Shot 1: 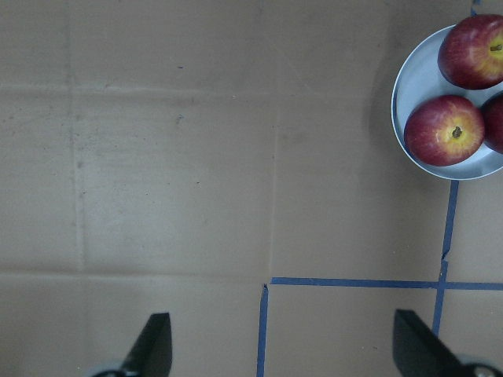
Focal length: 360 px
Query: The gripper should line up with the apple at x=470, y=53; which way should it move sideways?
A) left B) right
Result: B) right
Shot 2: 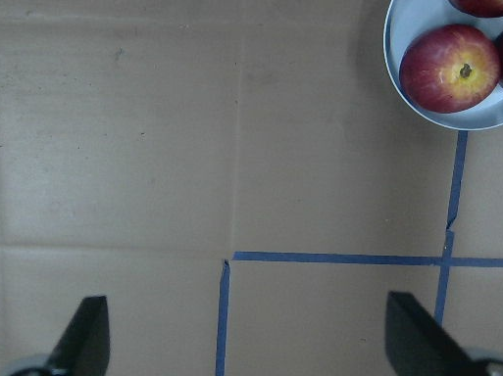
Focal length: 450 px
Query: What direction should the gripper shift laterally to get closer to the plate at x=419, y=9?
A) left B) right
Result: B) right
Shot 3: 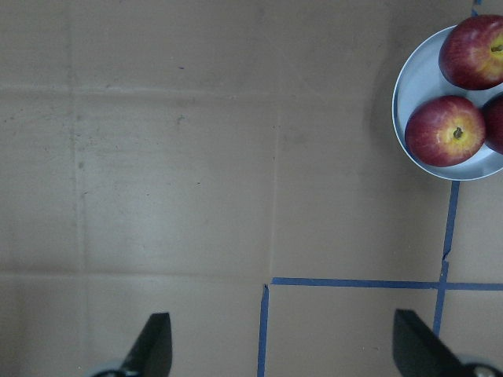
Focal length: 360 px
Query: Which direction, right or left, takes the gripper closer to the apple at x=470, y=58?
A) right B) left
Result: A) right
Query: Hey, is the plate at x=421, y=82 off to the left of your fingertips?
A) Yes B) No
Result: B) No
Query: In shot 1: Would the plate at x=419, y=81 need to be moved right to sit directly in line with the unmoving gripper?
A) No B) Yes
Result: A) No
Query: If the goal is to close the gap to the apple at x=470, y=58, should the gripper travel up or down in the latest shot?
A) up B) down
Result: A) up
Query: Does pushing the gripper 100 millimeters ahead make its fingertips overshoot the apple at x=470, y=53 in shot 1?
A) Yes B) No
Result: B) No
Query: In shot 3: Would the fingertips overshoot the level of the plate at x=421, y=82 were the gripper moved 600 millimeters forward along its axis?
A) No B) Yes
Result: B) Yes
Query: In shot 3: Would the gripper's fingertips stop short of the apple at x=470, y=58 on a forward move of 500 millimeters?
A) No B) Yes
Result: A) No
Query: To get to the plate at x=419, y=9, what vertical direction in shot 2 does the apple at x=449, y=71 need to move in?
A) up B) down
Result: A) up
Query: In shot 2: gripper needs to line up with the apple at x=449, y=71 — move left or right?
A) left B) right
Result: B) right
